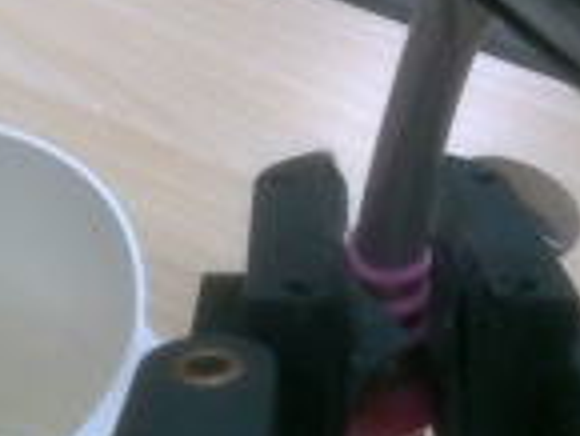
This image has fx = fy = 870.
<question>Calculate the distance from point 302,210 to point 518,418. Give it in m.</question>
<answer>0.029 metres.</answer>
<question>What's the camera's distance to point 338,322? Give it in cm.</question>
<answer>7.6 centimetres.</answer>
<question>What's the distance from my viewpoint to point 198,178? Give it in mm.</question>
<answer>282 millimetres.</answer>
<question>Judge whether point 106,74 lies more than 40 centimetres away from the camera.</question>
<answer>No.</answer>
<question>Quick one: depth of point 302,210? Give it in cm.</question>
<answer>9.0 centimetres.</answer>
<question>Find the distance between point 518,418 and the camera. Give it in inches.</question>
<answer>3.0 inches.</answer>
